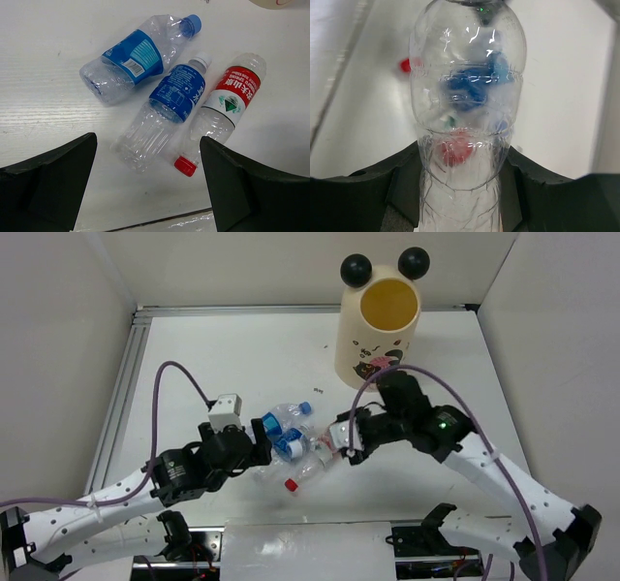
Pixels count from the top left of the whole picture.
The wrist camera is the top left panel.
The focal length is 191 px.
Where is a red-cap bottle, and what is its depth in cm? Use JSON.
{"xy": [223, 111], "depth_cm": 28.1}
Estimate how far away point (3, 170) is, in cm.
7.6
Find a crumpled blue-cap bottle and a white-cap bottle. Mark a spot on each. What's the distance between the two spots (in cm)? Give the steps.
Crumpled blue-cap bottle: pixel (133, 58), depth ≈ 25.2 cm
White-cap bottle: pixel (169, 106), depth ≈ 26.0 cm
Offset in the image plane ≈ 8.1 cm
Depth offset = 26.0 - 25.2 = 0.8 cm
Distance = √(offset in the image plane² + depth offset²) = √(8.1² + 0.8²) = 8.1 cm
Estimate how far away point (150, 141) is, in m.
0.308
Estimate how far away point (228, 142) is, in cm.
34.8
